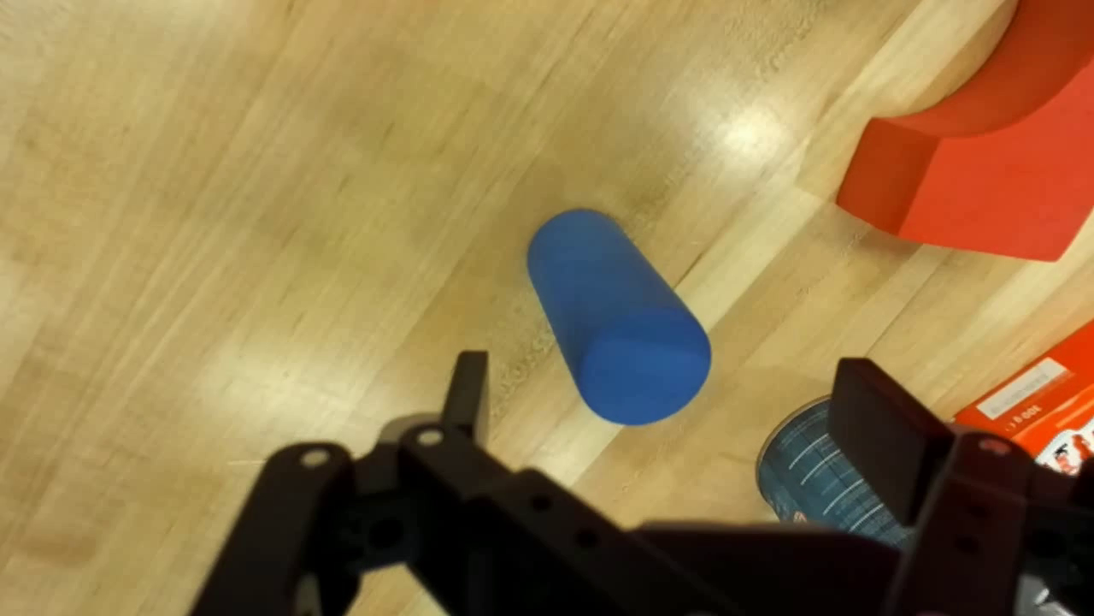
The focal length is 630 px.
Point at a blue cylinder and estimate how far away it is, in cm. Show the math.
Location: (615, 299)
Endpoints: (560, 351), (664, 281)
Size in pixels = √((664 − 560)² + (351 − 281)²) = 125 px
Physical size ≈ 3.5 cm
Distance from the camera = focal length × physical size ÷ size in pixels = 630 × 3.5 ÷ 125 = 17.6 cm
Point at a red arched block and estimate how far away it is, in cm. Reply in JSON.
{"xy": [991, 188], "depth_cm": 20.6}
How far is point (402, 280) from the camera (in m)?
0.23
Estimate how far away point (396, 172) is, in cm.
20.8
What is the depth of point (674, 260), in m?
0.24
